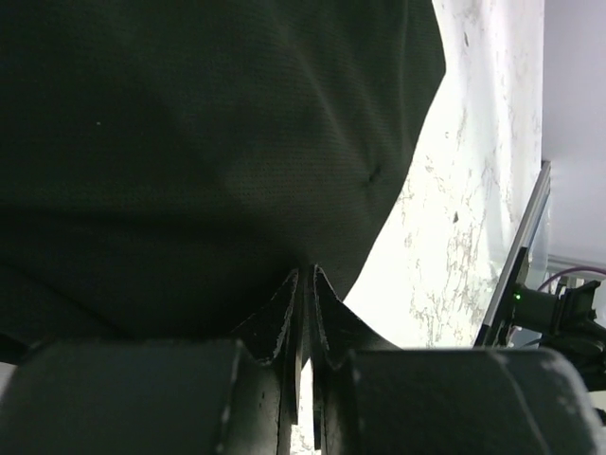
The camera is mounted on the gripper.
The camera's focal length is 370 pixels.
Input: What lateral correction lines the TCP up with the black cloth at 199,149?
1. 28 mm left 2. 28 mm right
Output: 1
